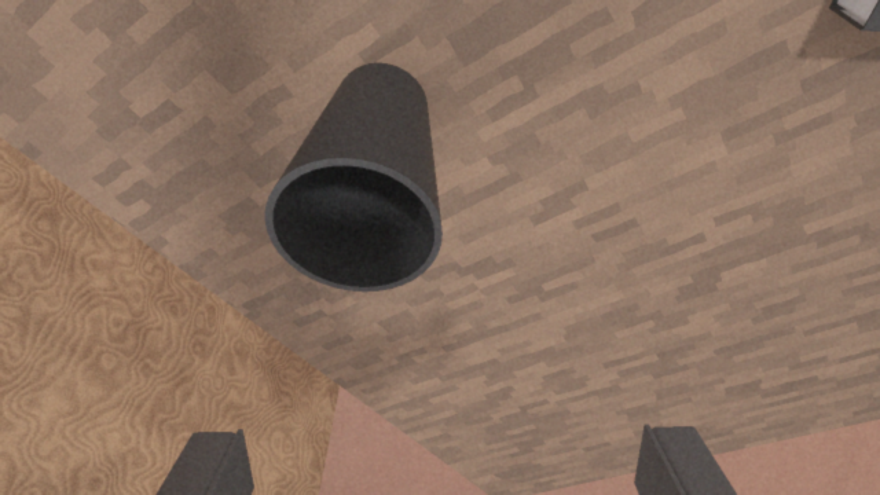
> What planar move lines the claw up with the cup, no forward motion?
4.0 centimeters to the left / 0.2 centimeters up
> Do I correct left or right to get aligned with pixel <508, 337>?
right
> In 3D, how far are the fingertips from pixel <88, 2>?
26.6 centimeters
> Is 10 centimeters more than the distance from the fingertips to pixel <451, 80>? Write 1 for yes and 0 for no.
0
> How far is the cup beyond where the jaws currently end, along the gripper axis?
16.1 centimeters
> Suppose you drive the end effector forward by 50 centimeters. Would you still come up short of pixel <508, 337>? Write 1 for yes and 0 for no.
0
